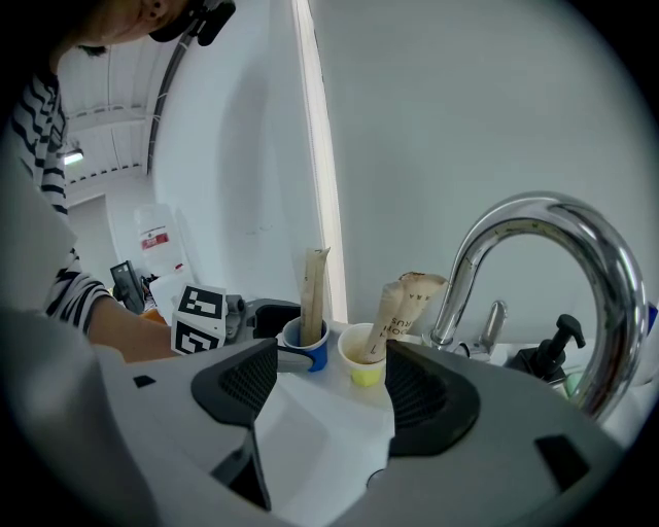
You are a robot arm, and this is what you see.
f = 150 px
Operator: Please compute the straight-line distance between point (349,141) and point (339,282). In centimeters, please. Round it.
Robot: 38 centimeters
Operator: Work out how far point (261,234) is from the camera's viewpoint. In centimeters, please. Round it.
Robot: 34 centimeters
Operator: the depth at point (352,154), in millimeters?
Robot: 327 millimeters
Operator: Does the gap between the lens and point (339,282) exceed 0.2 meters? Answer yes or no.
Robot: yes
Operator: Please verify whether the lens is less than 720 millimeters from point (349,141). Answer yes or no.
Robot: yes
